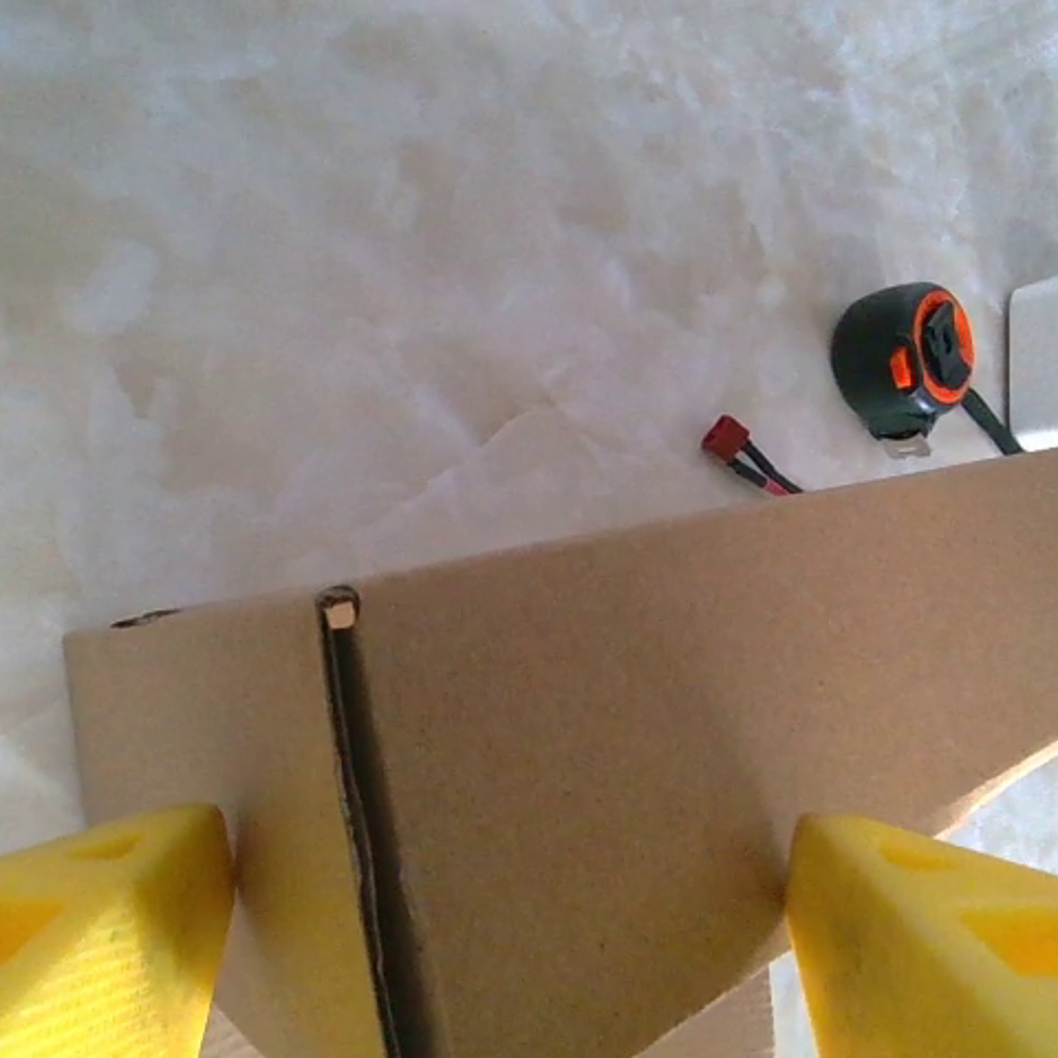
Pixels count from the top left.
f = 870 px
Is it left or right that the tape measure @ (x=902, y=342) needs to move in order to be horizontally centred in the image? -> left
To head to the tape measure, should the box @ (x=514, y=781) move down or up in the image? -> up
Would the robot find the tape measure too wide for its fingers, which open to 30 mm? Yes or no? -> yes
